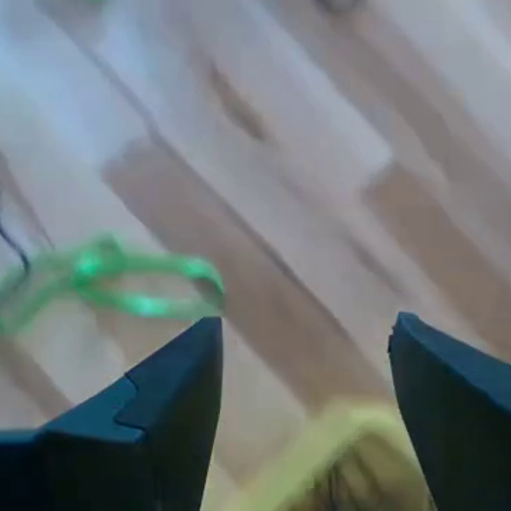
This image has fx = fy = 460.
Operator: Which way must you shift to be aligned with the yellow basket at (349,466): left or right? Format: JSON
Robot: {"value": "right"}
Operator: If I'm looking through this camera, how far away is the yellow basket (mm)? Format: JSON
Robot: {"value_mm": 242}
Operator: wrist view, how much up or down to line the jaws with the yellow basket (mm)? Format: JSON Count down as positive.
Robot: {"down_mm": 134}
